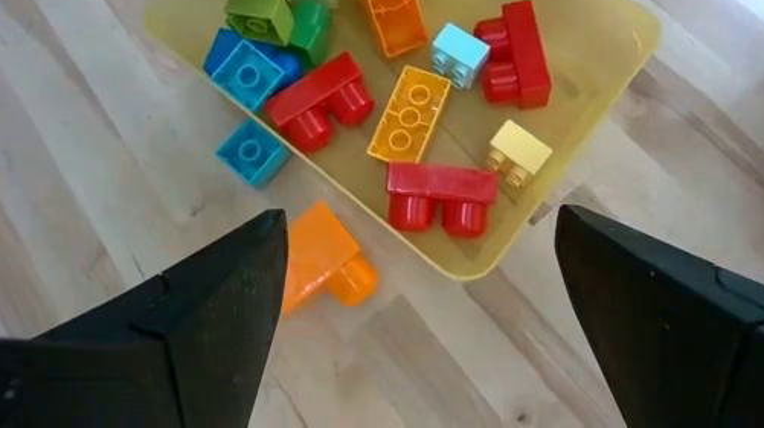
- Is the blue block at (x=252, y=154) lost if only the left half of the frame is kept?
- No.
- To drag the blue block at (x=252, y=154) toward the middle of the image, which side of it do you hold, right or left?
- Right.
